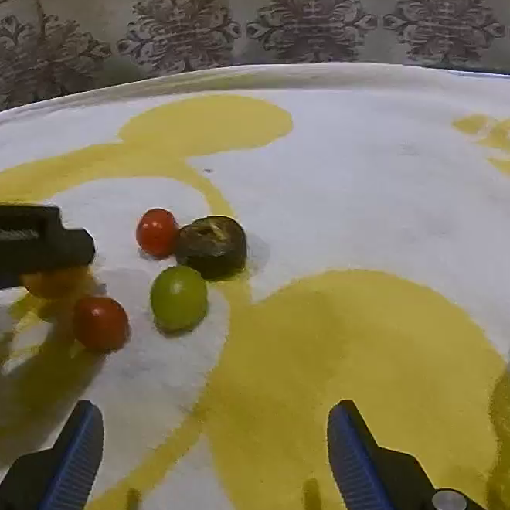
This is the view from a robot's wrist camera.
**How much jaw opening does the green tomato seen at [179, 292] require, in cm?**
2.7 centimetres

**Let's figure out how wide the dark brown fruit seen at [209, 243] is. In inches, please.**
1.5 inches

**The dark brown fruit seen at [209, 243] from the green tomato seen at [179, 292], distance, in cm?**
3.7 centimetres

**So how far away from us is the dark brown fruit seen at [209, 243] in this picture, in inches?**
9.7 inches

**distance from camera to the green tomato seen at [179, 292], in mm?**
223 millimetres

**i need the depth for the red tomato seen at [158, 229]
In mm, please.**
265 millimetres

